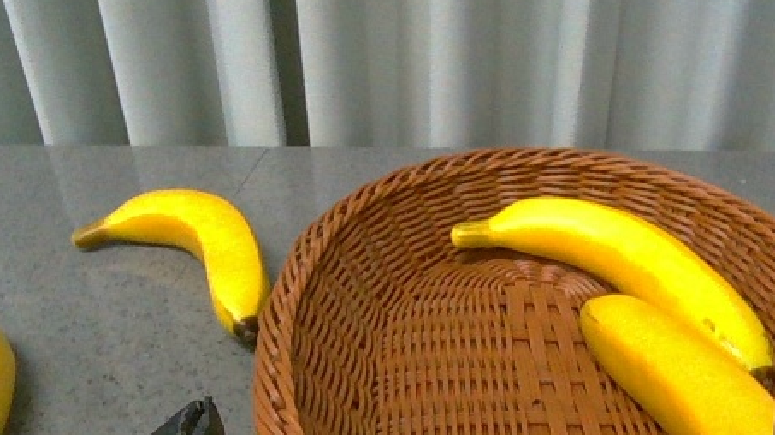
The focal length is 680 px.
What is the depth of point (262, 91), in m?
0.63
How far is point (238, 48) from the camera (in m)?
0.61
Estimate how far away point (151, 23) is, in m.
0.61
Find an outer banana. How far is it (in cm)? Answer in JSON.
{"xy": [613, 244], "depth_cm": 38.0}
